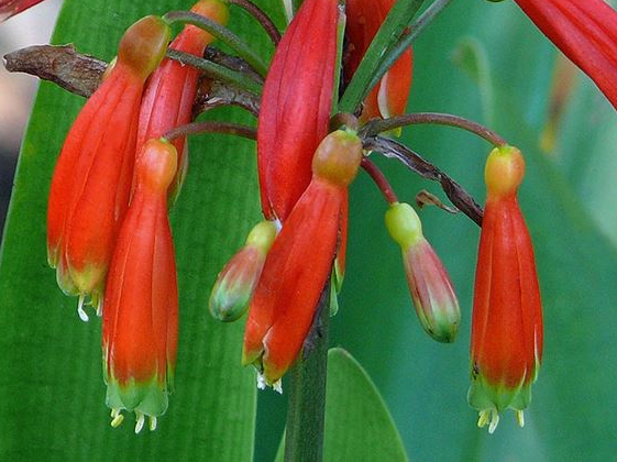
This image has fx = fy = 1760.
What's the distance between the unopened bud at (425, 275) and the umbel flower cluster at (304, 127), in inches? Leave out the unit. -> 1.2
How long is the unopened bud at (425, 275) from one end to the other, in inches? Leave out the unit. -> 0.8
